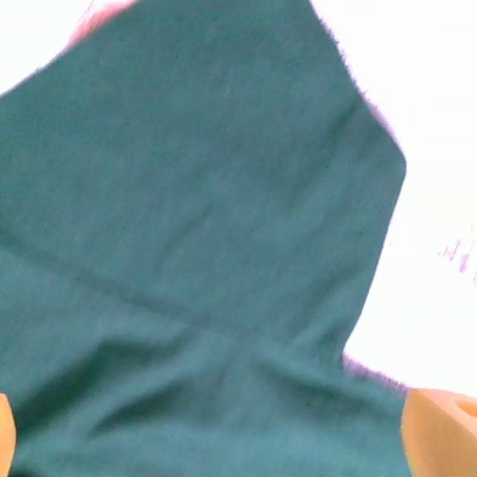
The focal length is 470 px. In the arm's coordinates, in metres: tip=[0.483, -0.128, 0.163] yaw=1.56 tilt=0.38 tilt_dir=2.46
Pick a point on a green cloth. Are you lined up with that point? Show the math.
Green cloth: at (136, 249)
Spot straight below the gripper: (135, 265)
Error right in the image ≈ 0.001 m
Error up in the image ≈ 0.008 m
Image right, in the arm's axes = (cos(yaw), sin(yaw)) = (cos(1.56), sin(1.56)) = (0.011, 1.000)
Image up, in the arm's axes = (-sin(yaw), cos(yaw)) = (-1.000, 0.011)
Move = error right × image right + error up × image up = 0.001 × (0.011, 1.000) + 0.008 × (-1.000, 0.011) = (-0.008, 0.001) m
Target = tip + move = (0.483, -0.128) + (-0.008, 0.001) = (0.475, -0.127) m
Distance to move = √((-0.008)² + 0.001²) = 0.008 m
Lined up (within 0.02 m)? 0.008 < 0.02, so yes
